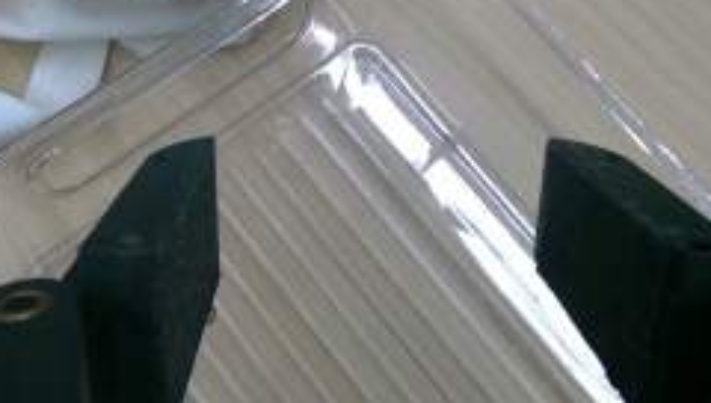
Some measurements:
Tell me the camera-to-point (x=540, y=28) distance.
roughly 25.0 centimeters
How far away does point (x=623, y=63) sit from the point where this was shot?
roughly 25.1 centimeters
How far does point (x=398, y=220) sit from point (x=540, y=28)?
roughly 9.8 centimeters
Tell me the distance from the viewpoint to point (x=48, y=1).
roughly 19.2 centimeters
